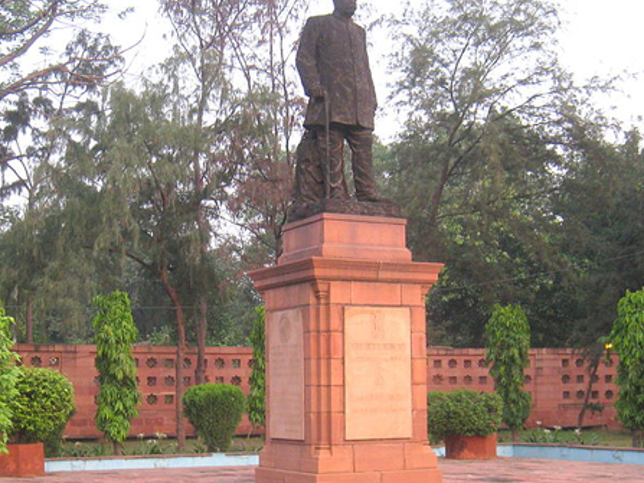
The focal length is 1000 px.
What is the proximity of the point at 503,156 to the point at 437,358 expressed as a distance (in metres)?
5.29

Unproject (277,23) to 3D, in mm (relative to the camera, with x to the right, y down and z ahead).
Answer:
(-1115, -5428, 25261)

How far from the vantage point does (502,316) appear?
1960cm

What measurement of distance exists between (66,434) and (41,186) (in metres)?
5.64

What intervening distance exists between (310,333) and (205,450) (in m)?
8.29

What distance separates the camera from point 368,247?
10107 millimetres

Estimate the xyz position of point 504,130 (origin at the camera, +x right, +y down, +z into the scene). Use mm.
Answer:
(4625, -2797, 25416)

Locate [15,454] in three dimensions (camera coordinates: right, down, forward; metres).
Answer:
(-4.10, 2.85, 13.27)

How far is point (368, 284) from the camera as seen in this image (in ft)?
32.4

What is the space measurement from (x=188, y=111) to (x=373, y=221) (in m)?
14.2

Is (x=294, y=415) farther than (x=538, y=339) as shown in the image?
No

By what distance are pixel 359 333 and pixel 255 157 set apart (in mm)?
14487

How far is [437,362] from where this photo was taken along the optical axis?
24.2 metres

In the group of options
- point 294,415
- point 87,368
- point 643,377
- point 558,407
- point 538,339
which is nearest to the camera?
point 294,415

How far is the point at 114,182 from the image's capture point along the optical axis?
21789 millimetres

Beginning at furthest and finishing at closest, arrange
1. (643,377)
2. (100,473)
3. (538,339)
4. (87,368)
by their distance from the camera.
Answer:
(538,339)
(87,368)
(643,377)
(100,473)

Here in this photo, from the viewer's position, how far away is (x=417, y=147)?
86.0ft

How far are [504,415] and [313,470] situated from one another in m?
10.5

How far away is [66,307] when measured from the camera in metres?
21.7

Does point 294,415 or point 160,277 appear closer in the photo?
point 294,415

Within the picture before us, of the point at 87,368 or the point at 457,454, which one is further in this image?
the point at 87,368

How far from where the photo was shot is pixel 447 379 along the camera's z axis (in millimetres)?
24369

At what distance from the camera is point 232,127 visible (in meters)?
23.7
